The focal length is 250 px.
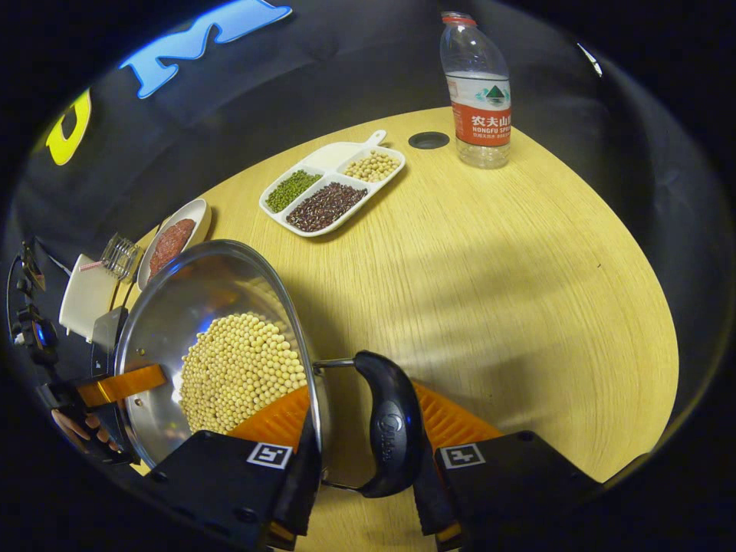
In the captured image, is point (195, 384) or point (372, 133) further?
point (372, 133)

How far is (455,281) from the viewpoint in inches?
6.79

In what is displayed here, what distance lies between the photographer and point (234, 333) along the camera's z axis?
201 millimetres

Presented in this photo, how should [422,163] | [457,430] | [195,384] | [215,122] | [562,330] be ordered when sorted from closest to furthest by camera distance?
1. [457,430]
2. [562,330]
3. [195,384]
4. [422,163]
5. [215,122]

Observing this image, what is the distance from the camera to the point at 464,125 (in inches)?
7.40

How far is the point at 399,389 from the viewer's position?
0.310ft

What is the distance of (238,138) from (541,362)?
0.583 m

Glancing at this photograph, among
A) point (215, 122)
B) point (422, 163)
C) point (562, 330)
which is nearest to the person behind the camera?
point (562, 330)

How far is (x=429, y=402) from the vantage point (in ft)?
0.349

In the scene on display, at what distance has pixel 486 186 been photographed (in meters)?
0.213

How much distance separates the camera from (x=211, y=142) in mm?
355

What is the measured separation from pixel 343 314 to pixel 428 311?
6.5 centimetres

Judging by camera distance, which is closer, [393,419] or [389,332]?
[393,419]

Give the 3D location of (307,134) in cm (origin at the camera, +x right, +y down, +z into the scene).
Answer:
(-11.8, -31.5, 39.7)

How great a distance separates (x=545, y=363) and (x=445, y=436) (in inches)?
3.76

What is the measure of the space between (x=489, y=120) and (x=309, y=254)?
235 mm

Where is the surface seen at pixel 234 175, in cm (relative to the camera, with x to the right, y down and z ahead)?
(-29.2, -25.5, 44.4)

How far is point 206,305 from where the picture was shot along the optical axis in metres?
0.207

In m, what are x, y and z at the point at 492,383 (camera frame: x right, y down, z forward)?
(0.079, 0.076, 0.126)

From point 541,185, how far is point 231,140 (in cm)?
52.8

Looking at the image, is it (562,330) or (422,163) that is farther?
(422,163)

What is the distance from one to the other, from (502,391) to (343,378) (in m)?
0.107

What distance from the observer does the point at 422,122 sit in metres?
0.333
